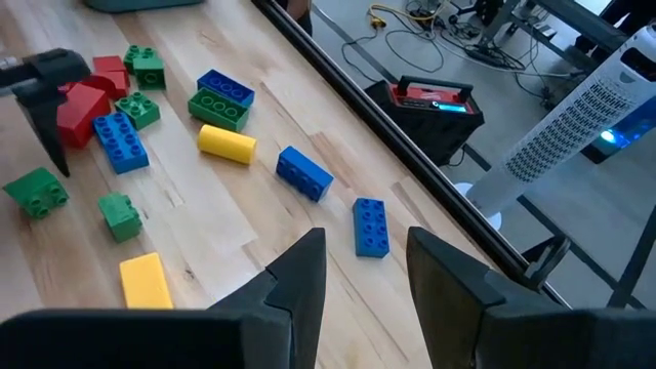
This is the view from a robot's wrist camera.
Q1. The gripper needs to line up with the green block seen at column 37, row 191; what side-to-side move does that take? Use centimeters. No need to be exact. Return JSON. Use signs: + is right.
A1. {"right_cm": -26}

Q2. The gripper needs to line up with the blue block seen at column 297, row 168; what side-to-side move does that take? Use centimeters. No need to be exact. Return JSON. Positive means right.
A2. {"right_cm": -5}

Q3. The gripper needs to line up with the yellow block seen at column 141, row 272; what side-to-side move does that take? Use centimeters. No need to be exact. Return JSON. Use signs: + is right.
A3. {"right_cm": -16}

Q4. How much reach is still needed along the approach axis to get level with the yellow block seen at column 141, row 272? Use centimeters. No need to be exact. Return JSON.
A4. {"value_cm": 13}

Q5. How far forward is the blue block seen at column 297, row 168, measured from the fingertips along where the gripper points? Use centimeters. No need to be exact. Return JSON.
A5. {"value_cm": 26}

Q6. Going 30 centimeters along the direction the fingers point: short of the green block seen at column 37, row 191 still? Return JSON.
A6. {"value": false}

